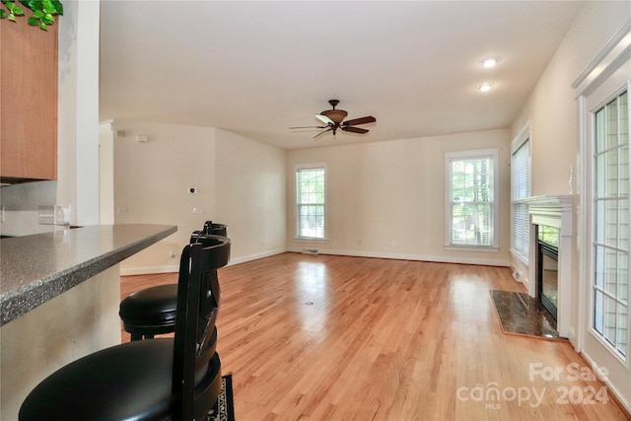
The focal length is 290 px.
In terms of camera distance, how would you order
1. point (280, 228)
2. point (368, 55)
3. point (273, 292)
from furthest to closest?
point (280, 228) > point (273, 292) > point (368, 55)

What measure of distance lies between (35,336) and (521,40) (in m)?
3.75

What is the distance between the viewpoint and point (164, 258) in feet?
16.7

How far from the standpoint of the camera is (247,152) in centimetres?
626

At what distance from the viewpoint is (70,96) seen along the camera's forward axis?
1.53 m

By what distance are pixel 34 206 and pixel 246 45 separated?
80.2 inches

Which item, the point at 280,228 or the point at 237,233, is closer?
the point at 237,233

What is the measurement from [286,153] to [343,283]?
13.9 feet

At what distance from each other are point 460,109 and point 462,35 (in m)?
2.15

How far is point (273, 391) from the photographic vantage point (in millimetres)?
1828

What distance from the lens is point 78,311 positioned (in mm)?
1254

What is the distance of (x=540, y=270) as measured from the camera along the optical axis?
11.5 feet

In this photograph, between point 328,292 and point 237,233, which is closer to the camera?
point 328,292

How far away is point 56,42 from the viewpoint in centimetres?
154

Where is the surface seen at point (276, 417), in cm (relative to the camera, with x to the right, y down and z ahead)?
(-21, 113, 161)

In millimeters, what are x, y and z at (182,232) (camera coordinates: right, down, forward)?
(-2366, 387, 5262)

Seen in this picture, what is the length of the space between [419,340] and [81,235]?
2469mm

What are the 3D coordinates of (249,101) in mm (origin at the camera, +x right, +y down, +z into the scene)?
(-907, -1515, 4082)

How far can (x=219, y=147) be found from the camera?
5.52 meters

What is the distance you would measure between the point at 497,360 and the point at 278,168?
19.8 ft

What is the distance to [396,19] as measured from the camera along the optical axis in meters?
2.31

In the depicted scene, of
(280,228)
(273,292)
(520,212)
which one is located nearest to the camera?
(273,292)

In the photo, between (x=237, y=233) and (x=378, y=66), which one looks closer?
(x=378, y=66)
